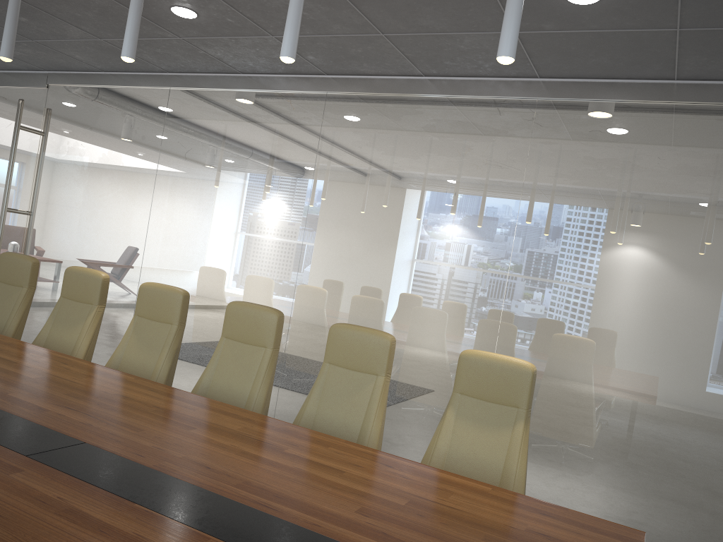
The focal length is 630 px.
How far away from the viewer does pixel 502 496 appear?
8.75ft

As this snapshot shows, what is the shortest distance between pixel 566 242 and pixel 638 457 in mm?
1696

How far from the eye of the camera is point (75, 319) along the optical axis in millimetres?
4727

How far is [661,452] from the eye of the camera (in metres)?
4.58

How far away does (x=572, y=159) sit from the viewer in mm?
4973

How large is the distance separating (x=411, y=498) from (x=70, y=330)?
10.8 ft

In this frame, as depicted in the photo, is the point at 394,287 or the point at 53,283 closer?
the point at 394,287

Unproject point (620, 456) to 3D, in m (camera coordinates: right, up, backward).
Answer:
(1.94, -1.39, -4.69)

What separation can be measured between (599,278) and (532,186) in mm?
908

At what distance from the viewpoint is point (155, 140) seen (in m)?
6.92

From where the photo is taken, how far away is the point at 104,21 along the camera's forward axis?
5.46 metres

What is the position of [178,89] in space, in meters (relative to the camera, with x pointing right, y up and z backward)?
(-1.99, 1.97, -6.82)

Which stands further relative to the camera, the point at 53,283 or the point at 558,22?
the point at 53,283

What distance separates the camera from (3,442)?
235 cm

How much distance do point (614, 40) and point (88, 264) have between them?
5935 millimetres

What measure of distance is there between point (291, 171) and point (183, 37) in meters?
1.52

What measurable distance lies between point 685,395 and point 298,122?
4105 mm

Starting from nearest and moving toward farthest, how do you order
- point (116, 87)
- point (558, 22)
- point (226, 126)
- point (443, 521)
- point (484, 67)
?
1. point (443, 521)
2. point (558, 22)
3. point (484, 67)
4. point (226, 126)
5. point (116, 87)

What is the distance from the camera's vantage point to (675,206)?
4.64 metres

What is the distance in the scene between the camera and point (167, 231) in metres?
6.77

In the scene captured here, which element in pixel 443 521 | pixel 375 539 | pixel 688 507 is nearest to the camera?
pixel 375 539

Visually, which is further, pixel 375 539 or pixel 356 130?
pixel 356 130

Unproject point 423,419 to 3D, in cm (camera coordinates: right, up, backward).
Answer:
(54, -128, -538)
